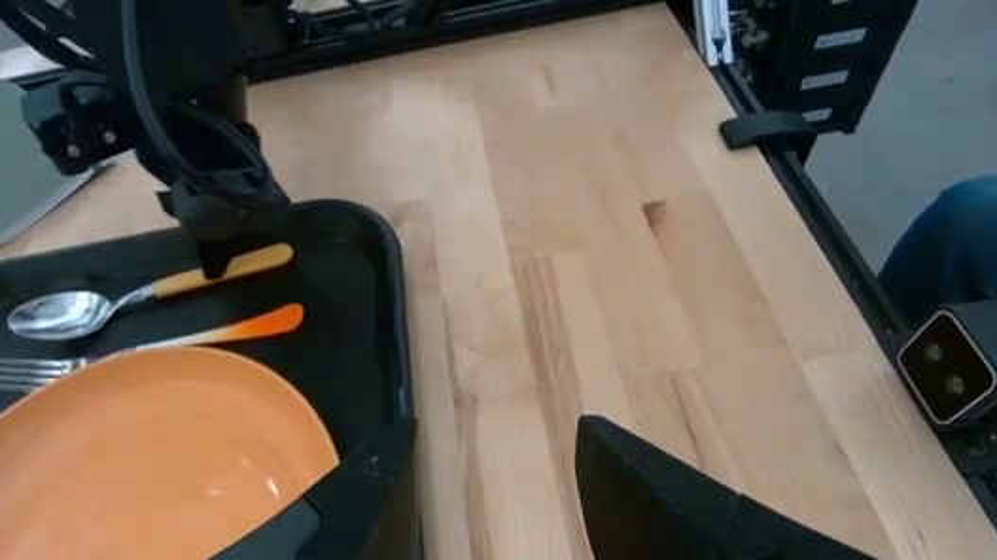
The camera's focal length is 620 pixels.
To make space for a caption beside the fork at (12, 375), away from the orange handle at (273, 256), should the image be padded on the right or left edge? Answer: left
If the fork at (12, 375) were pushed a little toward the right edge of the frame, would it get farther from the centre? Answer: no
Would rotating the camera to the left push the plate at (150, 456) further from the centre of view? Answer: no
